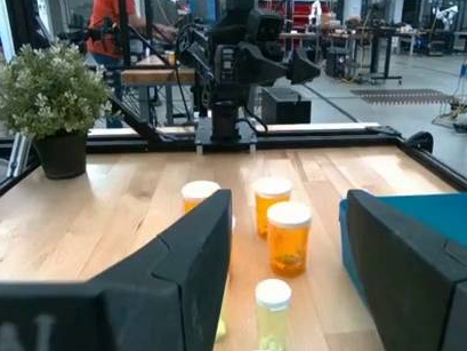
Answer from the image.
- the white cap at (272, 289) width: 1 inch
